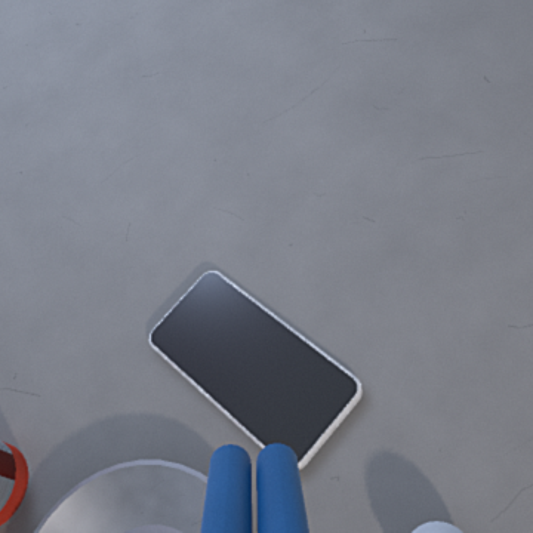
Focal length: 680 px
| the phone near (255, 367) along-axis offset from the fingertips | 31.0 cm |
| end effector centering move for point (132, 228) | 9.5 cm left, then 2.2 cm up |
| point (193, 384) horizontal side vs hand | left |
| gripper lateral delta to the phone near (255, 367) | 0.3 cm right |
